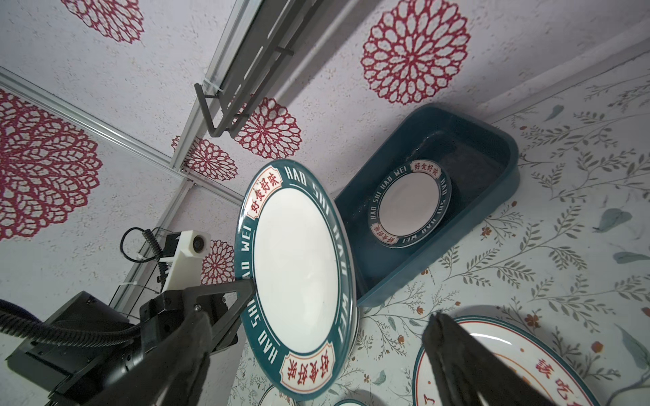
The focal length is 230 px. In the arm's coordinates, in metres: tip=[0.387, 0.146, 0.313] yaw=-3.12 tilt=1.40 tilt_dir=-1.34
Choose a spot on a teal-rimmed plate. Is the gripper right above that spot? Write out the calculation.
Teal-rimmed plate: pixel (292, 247)
Spot straight below the gripper: (549, 403)
Gap right in the image: about -0.076 m
Gap up in the image: about 0.095 m
Image right, in the arm's axes = (cos(yaw), sin(yaw)) = (cos(-3.12), sin(-3.12)) = (-1.000, -0.022)
Image up, in the arm's axes = (-sin(yaw), cos(yaw)) = (0.022, -1.000)
Move = gap right * image right + gap up * image up = -0.076 * (-1.000, -0.022) + 0.095 * (0.022, -1.000) = (0.078, -0.093) m
Target = tip + move = (0.387, 0.146) + (0.078, -0.093) = (0.465, 0.053) m
Distance to move = sqrt(0.078^2 + (-0.093)^2) = 0.121 m
Lined up (within 0.02 m)? 0.121 >= 0.02, so no
